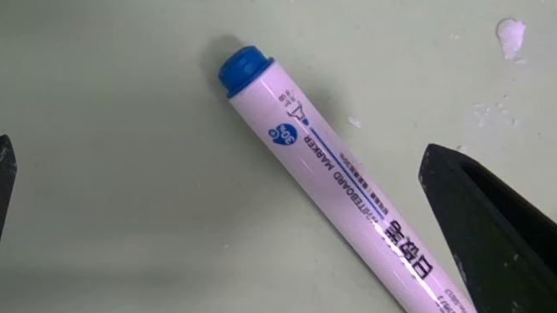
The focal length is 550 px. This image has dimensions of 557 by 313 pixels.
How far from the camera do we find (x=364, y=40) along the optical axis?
166 mm

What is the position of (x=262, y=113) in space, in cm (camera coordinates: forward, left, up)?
(14.6, 0.5, 1.1)

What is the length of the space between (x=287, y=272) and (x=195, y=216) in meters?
0.033

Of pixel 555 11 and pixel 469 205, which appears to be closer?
pixel 469 205

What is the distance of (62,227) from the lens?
146 mm

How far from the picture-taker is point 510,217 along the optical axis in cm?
10.4

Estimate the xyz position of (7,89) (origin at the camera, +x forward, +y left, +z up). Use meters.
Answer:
(0.140, 0.074, 0.019)

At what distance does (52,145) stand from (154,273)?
47 mm

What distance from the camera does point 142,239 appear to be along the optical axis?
15.2 cm

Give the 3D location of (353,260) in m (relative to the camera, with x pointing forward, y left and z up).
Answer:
(0.169, -0.022, -0.031)

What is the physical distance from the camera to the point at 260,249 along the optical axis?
16.1 centimetres

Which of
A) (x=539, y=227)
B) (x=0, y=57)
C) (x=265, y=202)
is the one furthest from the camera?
(x=265, y=202)

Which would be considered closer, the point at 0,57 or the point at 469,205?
the point at 469,205

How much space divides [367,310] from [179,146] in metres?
0.076

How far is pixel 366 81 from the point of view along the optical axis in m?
0.167

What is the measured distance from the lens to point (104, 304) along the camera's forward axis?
0.492 ft

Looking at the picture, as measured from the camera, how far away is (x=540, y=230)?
3.92 inches

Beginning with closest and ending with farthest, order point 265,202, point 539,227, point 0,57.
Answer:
1. point 539,227
2. point 0,57
3. point 265,202

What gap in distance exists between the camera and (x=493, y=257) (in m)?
0.102

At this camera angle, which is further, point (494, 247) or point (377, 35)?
point (377, 35)

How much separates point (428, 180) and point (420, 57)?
0.055m

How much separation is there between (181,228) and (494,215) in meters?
0.084
